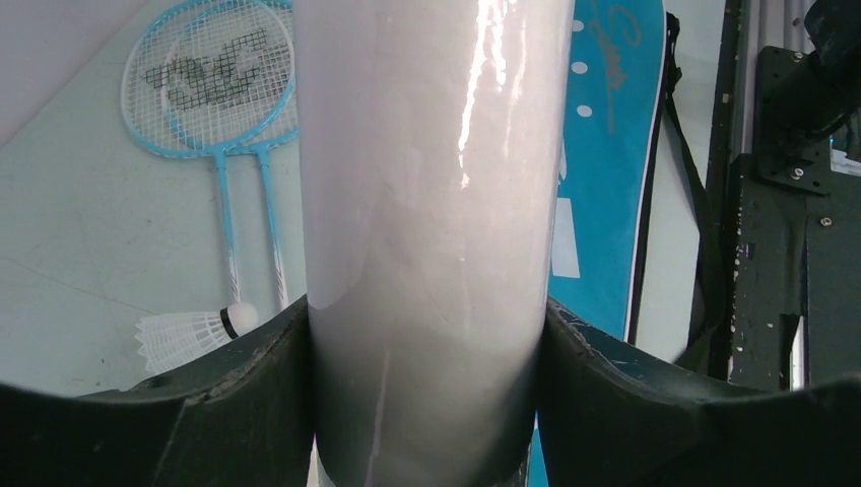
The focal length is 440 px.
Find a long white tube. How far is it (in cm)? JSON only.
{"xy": [432, 78], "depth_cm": 7.8}
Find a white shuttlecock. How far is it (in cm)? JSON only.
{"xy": [184, 335], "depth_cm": 32.2}
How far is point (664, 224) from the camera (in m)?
0.42
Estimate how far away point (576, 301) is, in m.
0.37
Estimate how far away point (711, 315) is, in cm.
38.6
